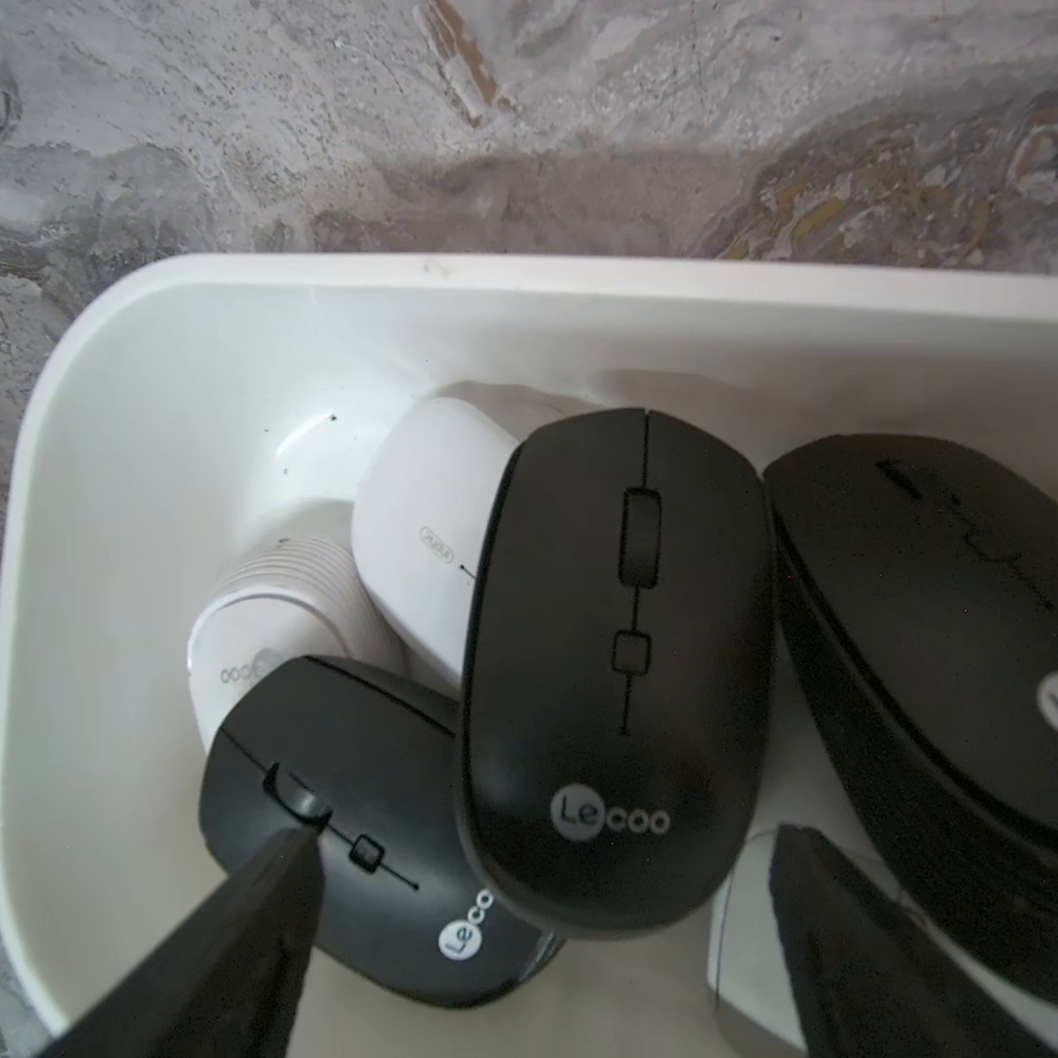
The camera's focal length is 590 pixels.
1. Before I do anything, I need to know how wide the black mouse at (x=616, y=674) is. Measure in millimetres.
55 millimetres
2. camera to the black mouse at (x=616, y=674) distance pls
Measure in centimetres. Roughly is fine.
10 centimetres
